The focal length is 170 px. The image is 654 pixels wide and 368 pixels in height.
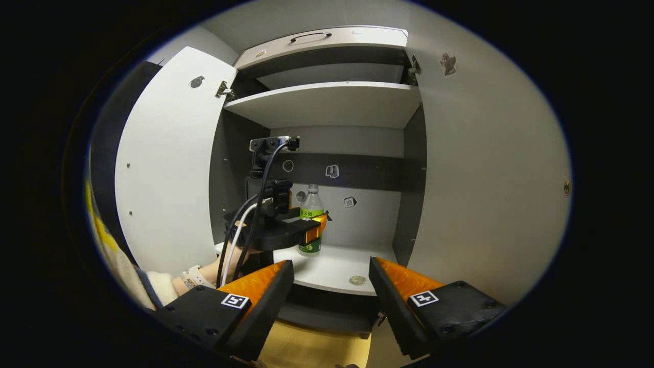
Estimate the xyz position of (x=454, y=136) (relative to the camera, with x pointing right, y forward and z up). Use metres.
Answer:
(0.142, 0.134, 0.065)

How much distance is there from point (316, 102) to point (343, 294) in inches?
27.28

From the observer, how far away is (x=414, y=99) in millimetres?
269

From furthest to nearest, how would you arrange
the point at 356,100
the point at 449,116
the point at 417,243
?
the point at 356,100 → the point at 417,243 → the point at 449,116

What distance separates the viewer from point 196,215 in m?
0.302

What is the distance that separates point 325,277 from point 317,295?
26.7 centimetres

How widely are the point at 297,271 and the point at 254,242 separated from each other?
18.6 centimetres

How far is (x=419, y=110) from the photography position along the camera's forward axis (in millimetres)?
297

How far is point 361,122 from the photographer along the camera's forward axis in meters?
0.471

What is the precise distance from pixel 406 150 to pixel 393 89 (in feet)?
0.760

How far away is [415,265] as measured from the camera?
207 millimetres

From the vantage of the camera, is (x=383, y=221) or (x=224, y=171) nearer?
(x=224, y=171)

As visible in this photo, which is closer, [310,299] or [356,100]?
[356,100]

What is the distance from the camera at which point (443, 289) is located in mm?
61

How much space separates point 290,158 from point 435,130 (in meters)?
0.470

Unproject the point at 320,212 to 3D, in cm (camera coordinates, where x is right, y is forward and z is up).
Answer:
(-2.0, 41.5, -7.1)

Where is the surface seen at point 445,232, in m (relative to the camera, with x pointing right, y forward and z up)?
(0.133, 0.143, -0.057)

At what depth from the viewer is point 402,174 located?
467 mm

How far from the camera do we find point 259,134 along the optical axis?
20.77 inches

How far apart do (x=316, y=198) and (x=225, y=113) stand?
1.265 feet

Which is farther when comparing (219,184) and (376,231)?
(376,231)

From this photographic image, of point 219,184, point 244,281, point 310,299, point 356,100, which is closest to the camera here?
point 244,281

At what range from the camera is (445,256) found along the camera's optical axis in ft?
0.422
